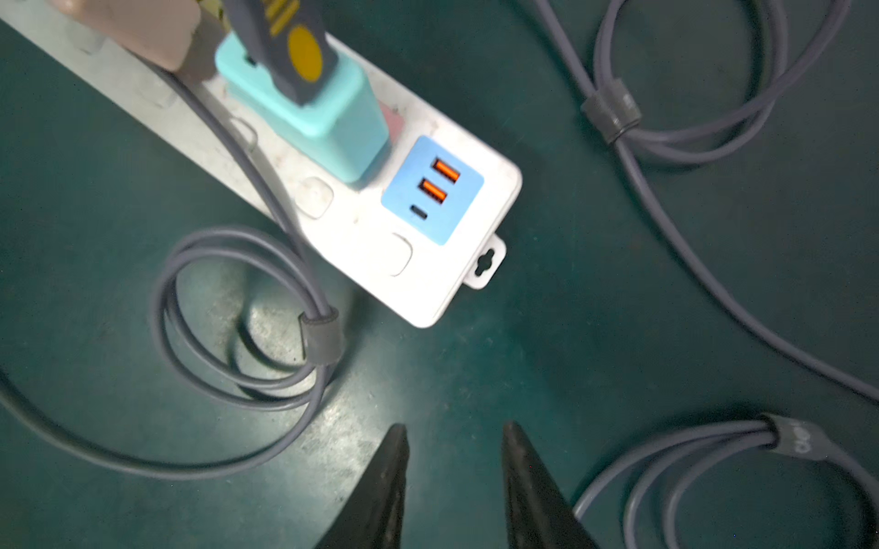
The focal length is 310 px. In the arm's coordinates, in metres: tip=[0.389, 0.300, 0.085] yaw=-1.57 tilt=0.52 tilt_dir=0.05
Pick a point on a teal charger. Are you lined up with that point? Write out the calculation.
Teal charger: at (337, 128)
Where the gripper would land: (455, 378)
Offset right in the picture ≈ -0.035 m
Offset up in the picture ≈ 0.089 m
Picture right, in the arm's axes = (cos(yaw), sin(yaw)) = (cos(-1.57), sin(-1.57)) = (0.001, -1.000)
Picture up, in the arm's axes = (-sin(yaw), cos(yaw)) = (1.000, 0.001)
Move = offset right × picture right + offset up × picture up = -0.035 × (0.001, -1.000) + 0.089 × (1.000, 0.001) = (0.089, 0.035) m
Target = tip + move = (0.389, 0.300) + (0.089, 0.035) = (0.478, 0.335) m
Length of the move = √(0.089² + 0.035²) = 0.096 m
Lined up (within 0.02 m)? 0.096 ≥ 0.02, so no
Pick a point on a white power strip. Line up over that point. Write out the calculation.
White power strip: at (413, 273)
Where the gripper would land: (455, 378)
Offset right in the picture ≈ -0.019 m
Offset up in the picture ≈ 0.050 m
Picture right, in the arm's axes = (cos(yaw), sin(yaw)) = (cos(-1.57), sin(-1.57)) = (0.001, -1.000)
Picture up, in the arm's axes = (-sin(yaw), cos(yaw)) = (1.000, 0.001)
Move = offset right × picture right + offset up × picture up = -0.019 × (0.001, -1.000) + 0.050 × (1.000, 0.001) = (0.050, 0.019) m
Target = tip + move = (0.389, 0.300) + (0.050, 0.019) = (0.439, 0.319) m
Length of the move = √(0.050² + 0.019²) = 0.053 m
Lined up before moving (within 0.02 m)? 0.053 ≥ 0.02, so no
